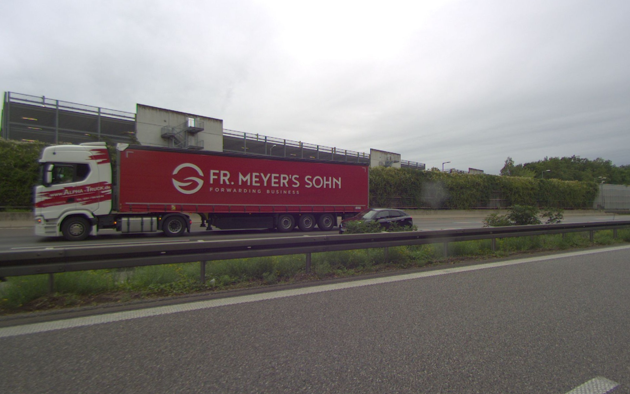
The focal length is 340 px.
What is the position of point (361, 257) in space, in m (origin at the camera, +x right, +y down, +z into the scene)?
(1.01, 1.26, 7.47)

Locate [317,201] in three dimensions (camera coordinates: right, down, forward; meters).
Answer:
(0.12, 0.23, 19.70)

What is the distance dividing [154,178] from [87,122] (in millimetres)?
43831

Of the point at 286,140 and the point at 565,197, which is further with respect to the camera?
the point at 286,140

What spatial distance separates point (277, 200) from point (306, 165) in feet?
8.46

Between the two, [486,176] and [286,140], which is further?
[286,140]

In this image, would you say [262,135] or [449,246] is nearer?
[449,246]

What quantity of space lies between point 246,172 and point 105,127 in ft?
152

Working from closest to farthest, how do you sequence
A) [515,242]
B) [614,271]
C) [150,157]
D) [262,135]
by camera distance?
1. [614,271]
2. [515,242]
3. [150,157]
4. [262,135]

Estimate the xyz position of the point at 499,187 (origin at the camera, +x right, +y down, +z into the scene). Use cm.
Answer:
(2339, -111, 4311)

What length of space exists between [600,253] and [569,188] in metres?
51.3

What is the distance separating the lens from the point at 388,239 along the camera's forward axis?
7316 millimetres

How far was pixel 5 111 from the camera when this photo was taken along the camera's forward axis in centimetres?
4441

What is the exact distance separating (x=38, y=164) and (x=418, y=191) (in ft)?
105

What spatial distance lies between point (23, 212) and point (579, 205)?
66443 mm

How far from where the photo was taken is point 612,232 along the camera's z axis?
45.5ft

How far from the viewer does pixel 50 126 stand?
143 ft

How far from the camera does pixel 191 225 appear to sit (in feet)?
53.8

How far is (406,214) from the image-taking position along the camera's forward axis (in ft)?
59.2

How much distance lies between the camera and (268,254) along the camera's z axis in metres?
5.98

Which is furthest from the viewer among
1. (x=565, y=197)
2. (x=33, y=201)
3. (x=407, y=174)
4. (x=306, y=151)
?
(x=306, y=151)

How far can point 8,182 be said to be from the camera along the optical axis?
796 inches

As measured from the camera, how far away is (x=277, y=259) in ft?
21.0
